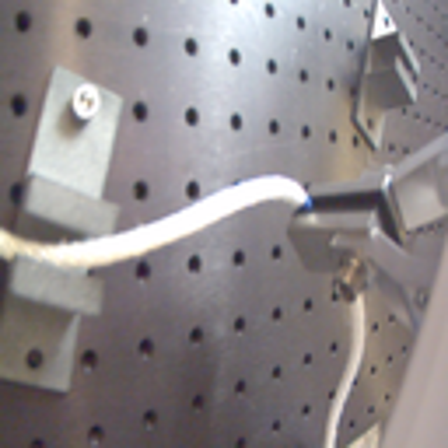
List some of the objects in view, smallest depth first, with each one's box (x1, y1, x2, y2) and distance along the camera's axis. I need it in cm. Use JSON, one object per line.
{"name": "gray metal bracket", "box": [0, 66, 122, 392], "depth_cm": 12.1}
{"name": "silver screw", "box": [74, 84, 102, 122], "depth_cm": 12.7}
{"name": "gray metal bracket", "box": [354, 0, 420, 150], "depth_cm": 21.9}

